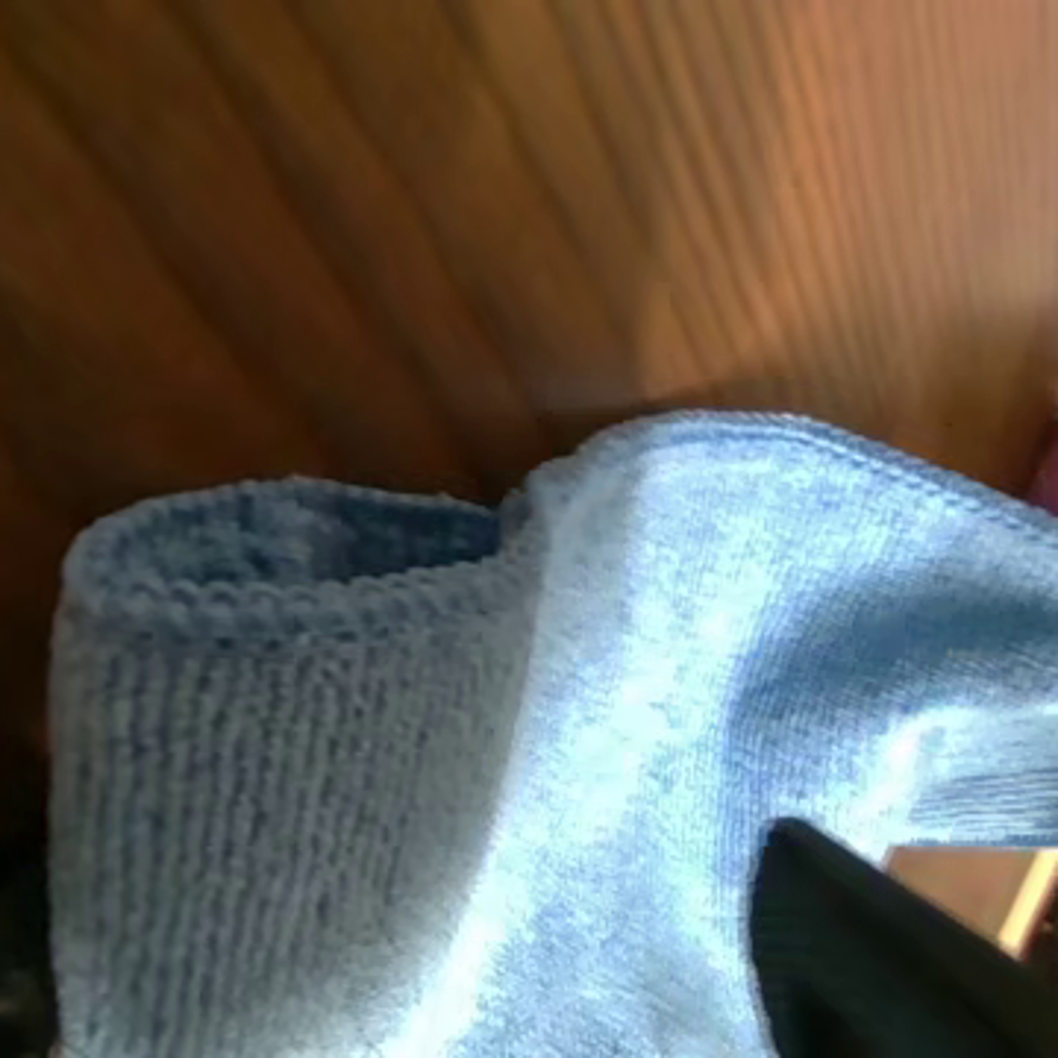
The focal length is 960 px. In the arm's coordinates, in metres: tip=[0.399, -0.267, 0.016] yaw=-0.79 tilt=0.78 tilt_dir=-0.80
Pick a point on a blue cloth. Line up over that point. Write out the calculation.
Blue cloth: at (451, 724)
Going straight down, the gripper lands at: (385, 867)
Gap right in the picture ≈ 0.004 m
Gap up in the picture ≈ 0.018 m
Picture right, in the arm's axes = (cos(yaw), sin(yaw)) = (cos(-0.79), sin(-0.79)) = (0.704, -0.710)
Picture up, in the arm's axes = (-sin(yaw), cos(yaw)) = (0.710, 0.704)
Move = gap right × picture right + gap up × picture up = 0.004 × (0.704, -0.710) + 0.018 × (0.710, 0.704) = (0.016, 0.010) m
Target = tip + move = (0.399, -0.267) + (0.016, 0.010) = (0.415, -0.257) m
Length of the move = √(0.016² + 0.010²) = 0.019 m
Lined up to begin with (within 0.02 m)? 0.019 < 0.02, so yes
